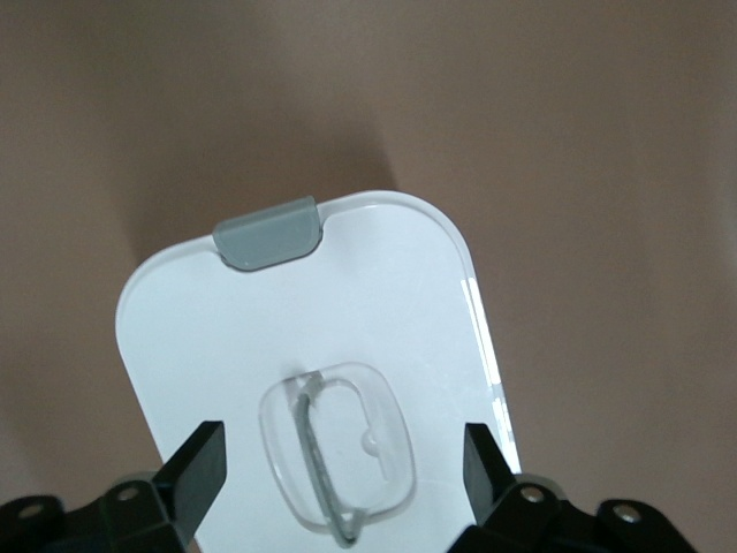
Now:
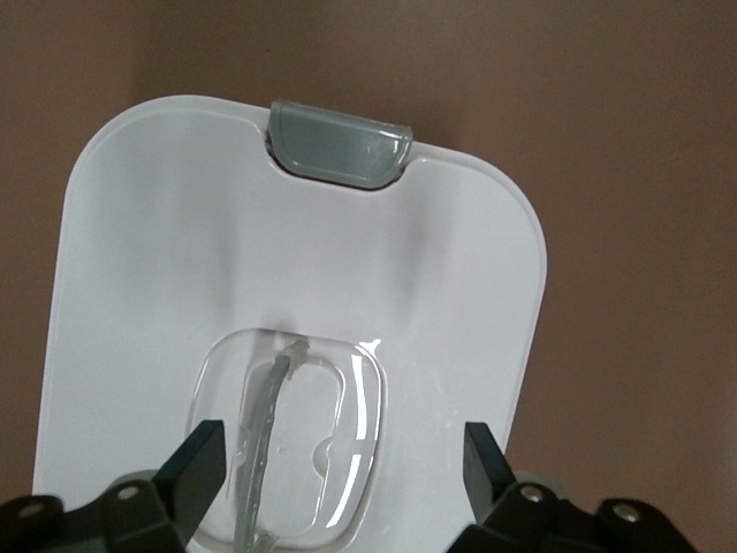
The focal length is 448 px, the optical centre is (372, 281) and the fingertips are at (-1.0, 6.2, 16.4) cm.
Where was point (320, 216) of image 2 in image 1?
[282, 288]
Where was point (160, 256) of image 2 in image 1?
[195, 364]
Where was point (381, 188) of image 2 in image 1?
[314, 250]
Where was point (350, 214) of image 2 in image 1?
[302, 278]
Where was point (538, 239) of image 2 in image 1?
[447, 231]
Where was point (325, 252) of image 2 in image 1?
[299, 311]
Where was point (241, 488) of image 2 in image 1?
[315, 488]
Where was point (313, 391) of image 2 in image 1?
[340, 403]
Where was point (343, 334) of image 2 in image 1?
[341, 358]
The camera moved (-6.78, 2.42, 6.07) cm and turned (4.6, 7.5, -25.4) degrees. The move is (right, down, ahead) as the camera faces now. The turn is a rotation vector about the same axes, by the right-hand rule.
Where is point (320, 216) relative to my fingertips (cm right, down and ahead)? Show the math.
Match in image 1: (282, 288)
Lens distortion: small
With the camera's turn undone = (282, 288) rotated by (-4.6, -7.5, 25.4) degrees = (219, 270)
Disparity in x = 219 - 320 = -101 px
Pixels from centre = 219 - 372 = -153 px
Depth = (focal length * move right - pixels from centre * move ahead) / disparity = (448 * (-6.78) - (-153) * 6.07) / (-101) = (-3037.44 - (-928.71)) / (-101) = -2108.73 / (-101) = 20.9 cm
Right of the camera = (x - centre x) * depth / focal length = (320 - 372) * 20.9 / 448 = -2.4 cm
Down from the camera = (y - centre y) * depth / focal length = (216 - 281) * 20.9 / 448 = -3.0 cm
Offset = (right, down, depth) - fingertips = (-2.4, -3.0, 20.9) - (-1.0, 6.2, 16.4) = (-1.4, -9.2, 4.5) cm
Would closing now pinch that exact spot? no
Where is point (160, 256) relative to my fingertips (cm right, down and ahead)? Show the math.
Match in image 1: (195, 364)
Lens distortion: small
With the camera's turn undone = (195, 364) rotated by (-4.6, -7.5, 25.4) degrees = (94, 303)
Disparity in x = 94 - 160 = -66 px
Pixels from centre = 94 - 372 = -278 px
Depth = (focal length * move right - pixels from centre * move ahead) / disparity = (448 * (-6.78) - (-278) * 6.07) / (-66) = (-3037.44 - (-1687.46)) / (-66) = -1349.98 / (-66) = 20.5 cm
Right of the camera = (x - centre x) * depth / focal length = (160 - 372) * 20.5 / 448 = -9.7 cm
Down from the camera = (y - centre y) * depth / focal length = (256 - 281) * 20.5 / 448 = -1.1 cm
Offset = (right, down, depth) - fingertips = (-9.7, -1.1, 20.5) - (-1.0, 6.2, 16.4) = (-8.7, -7.3, 4.1) cm
Would closing now pinch that exact spot? no
